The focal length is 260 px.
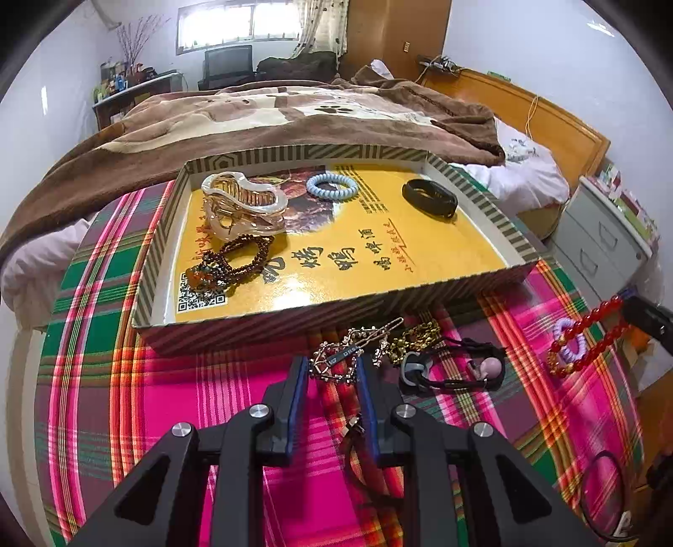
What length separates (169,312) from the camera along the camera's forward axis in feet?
0.515

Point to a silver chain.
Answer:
(337, 360)

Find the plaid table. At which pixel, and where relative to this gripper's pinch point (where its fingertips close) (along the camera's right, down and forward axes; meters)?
(147, 400), offset (-0.113, 0.030, -0.013)

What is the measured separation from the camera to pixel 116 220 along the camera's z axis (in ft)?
0.723

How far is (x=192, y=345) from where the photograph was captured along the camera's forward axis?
13.4 centimetres

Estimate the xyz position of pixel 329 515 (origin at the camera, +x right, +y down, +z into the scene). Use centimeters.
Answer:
(-0.2, 11.1, 9.5)

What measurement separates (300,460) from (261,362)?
0.203 ft

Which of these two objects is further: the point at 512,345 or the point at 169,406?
the point at 512,345

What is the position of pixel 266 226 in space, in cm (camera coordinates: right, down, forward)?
(-5.2, -5.3, 19.2)

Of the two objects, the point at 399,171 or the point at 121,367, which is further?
the point at 399,171

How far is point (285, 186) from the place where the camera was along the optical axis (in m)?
0.264

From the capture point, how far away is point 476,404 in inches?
5.44

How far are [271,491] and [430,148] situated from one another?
767 mm

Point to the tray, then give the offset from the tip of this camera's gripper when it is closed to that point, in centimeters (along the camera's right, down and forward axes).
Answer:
[320,312], offset (-0.7, -2.5, 1.0)

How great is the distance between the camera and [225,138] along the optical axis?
47.7 centimetres

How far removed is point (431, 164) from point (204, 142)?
0.477 meters

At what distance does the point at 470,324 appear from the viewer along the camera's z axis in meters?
0.177

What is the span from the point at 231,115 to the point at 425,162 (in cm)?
62.2

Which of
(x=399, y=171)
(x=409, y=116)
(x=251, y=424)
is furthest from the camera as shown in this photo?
(x=409, y=116)

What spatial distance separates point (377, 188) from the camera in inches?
10.98
